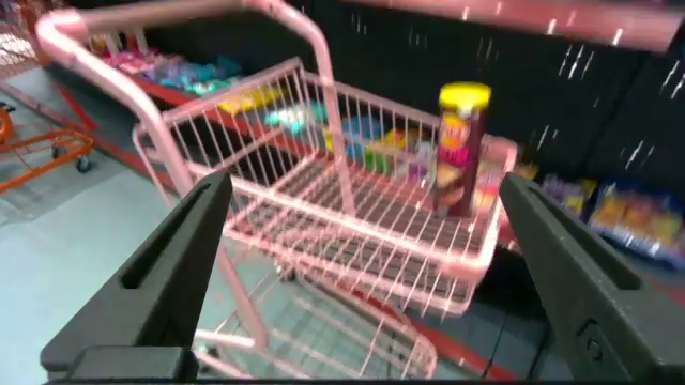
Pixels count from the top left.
Which lies at the greater depth: the point at x=495, y=312 or the point at x=43, y=259? Answer: point at x=43, y=259
Which lies at the greater depth: the point at x=624, y=272 or the point at x=218, y=82? Answer: point at x=218, y=82
Which lies at the greater depth: the point at x=105, y=239 or the point at x=425, y=57? Answer: point at x=105, y=239
What's the depth to the point at x=361, y=357, in centimeters? Number only. Answer: 101.5
What is the distance between the point at x=425, y=57 and the point at x=495, y=312, measured point to point, in centimeters? Number only. Answer: 78.2
need distance the point at x=361, y=357 to the point at x=43, y=259
Report lengths in centimeters. Number only. Answer: 127.8
